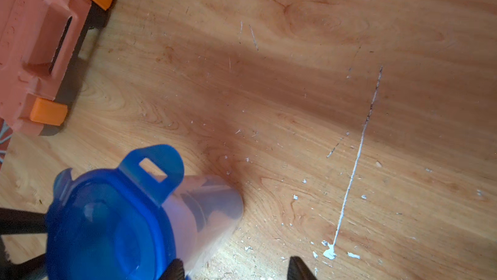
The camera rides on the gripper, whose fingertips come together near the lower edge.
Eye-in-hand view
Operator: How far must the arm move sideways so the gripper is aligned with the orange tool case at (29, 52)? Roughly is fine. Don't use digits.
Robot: Left by three hundred two millimetres.
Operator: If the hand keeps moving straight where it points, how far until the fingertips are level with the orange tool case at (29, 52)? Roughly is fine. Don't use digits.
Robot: Two hundred sixty millimetres.
